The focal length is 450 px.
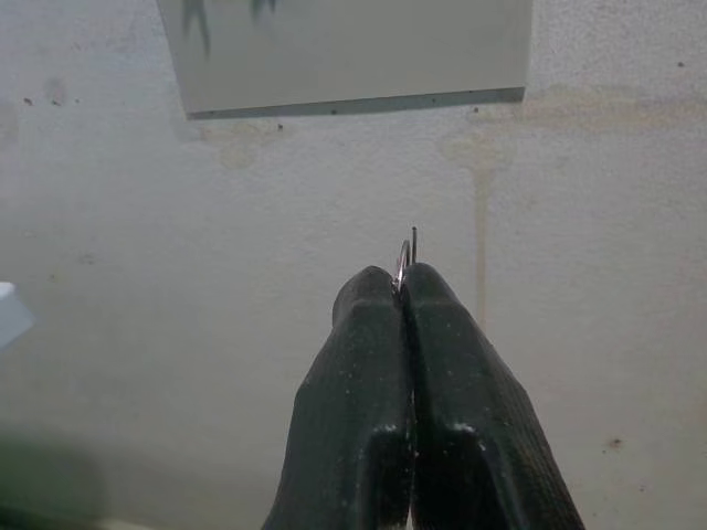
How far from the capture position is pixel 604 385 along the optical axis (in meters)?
0.419

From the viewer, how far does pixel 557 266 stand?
1.251 feet

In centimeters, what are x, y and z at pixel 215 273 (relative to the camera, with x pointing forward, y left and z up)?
(49.3, 15.1, -1.7)

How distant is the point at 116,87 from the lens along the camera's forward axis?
0.425 metres

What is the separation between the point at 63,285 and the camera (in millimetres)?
572

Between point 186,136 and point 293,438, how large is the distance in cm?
42.1

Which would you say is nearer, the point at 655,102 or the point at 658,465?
the point at 655,102

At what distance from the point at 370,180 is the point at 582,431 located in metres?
0.327

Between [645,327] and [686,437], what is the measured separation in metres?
0.128

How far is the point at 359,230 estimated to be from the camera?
1.375 feet

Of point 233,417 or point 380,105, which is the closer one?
point 380,105

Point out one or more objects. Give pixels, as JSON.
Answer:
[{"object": "thin key ring", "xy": [403, 256]}]

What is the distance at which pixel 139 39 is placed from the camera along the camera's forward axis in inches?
15.61

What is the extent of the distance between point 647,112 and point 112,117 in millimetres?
464

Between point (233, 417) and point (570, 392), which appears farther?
point (233, 417)

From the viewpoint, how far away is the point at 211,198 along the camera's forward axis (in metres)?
0.450

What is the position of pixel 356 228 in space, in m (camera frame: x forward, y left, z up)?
(0.419, -0.003, 0.028)

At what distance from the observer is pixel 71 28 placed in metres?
0.412
